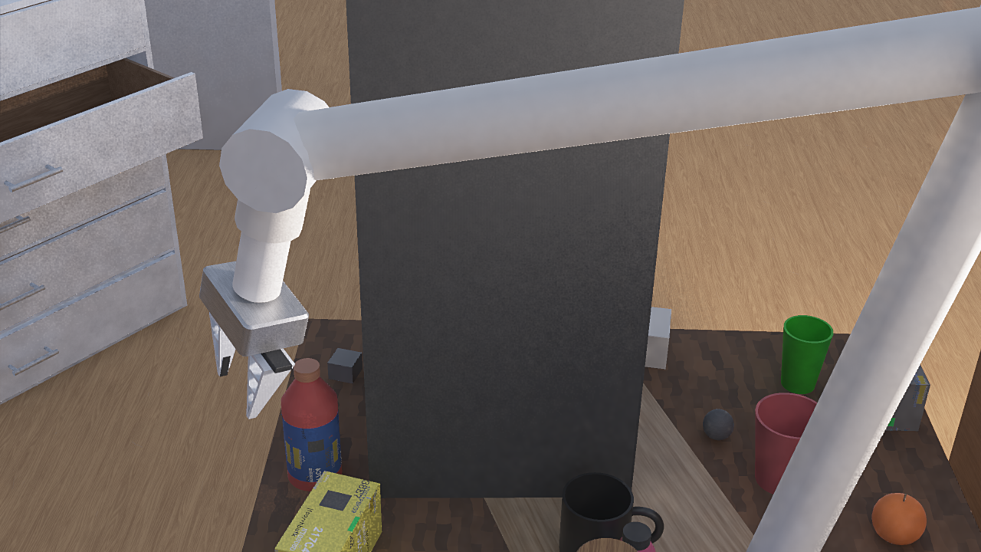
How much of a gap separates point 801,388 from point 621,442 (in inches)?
13.73

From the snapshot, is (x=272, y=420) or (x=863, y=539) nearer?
(x=863, y=539)

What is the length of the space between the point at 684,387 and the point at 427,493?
1.344 feet

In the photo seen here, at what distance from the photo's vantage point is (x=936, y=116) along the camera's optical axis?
3911mm

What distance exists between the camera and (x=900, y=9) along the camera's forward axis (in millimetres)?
4775

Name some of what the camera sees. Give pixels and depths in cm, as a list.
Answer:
- mug [598,504]: 138.9 cm
- block [658,338]: 164.4 cm

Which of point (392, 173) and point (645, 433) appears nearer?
point (392, 173)

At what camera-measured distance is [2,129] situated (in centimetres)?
248.3

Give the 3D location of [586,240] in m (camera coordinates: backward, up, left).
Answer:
(-1.253, 0.037, -0.101)

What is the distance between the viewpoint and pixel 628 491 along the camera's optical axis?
52.84 inches

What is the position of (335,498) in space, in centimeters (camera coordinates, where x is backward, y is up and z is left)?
(-132.8, -24.7, 17.2)

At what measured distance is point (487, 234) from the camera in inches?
49.08

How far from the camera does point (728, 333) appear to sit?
174.7 centimetres

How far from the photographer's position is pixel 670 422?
5.150 ft

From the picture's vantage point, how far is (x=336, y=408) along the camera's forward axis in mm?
1415

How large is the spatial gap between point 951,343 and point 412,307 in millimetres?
1925

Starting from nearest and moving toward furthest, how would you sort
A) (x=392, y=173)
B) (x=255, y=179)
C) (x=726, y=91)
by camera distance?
(x=726, y=91)
(x=255, y=179)
(x=392, y=173)

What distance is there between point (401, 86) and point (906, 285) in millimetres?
529
